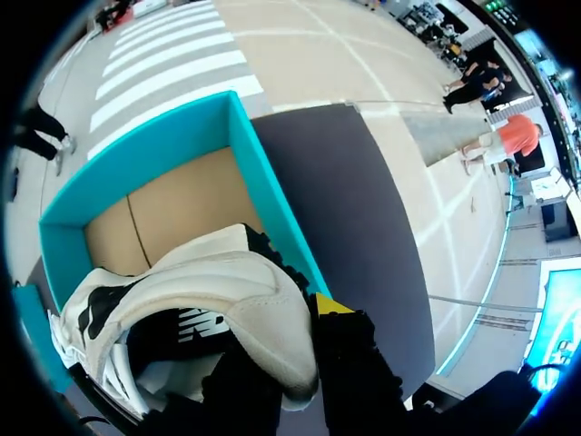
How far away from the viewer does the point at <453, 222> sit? Roughly 1715 mm.
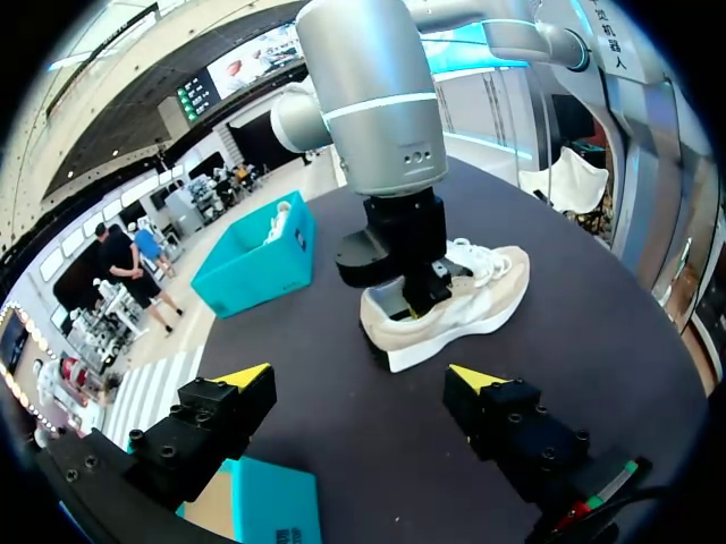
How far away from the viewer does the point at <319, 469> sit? Roughly 240 mm.
